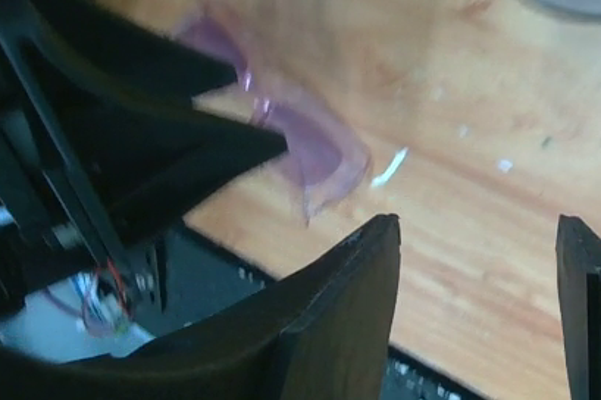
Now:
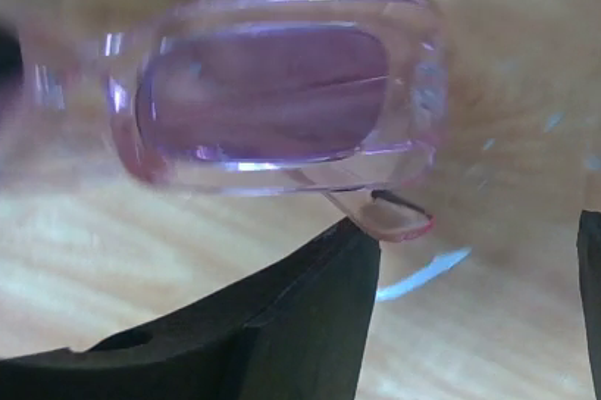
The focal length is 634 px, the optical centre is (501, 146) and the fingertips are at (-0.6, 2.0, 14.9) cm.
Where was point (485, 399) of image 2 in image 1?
[438, 238]
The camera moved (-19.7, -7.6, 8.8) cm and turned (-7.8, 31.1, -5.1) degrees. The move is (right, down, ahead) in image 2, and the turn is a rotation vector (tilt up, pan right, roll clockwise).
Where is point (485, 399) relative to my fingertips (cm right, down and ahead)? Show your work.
Match in image 1: (438, 238)
Lens distortion: small
With the camera's turn undone = (438, 238) rotated by (7.8, -31.1, 5.1) degrees = (24, 135)
Disparity in x = 24 - 485 = -461 px
Pixels from centre = 24 - 501 = -477 px
Depth = (focal length · move right - pixels from centre · move ahead) / disparity = (634 · (-19.7) - (-477) · 8.8) / (-461) = (-12489.8 - (-4197.6)) / (-461) = -8292.2 / (-461) = 18.0 cm
Right of the camera = (x - centre x) · depth / focal length = (485 - 501) · 18.0 / 634 = -0.5 cm
Down from the camera = (y - centre y) · depth / focal length = (399 - 146) · 18.0 / 634 = 7.2 cm
From the fingertips = (right, down, depth) - fingertips = (-0.5, 7.2, 18.0) - (-0.6, 2.0, 14.9) = (0.1, 5.2, 3.1) cm
Between the fingers? no
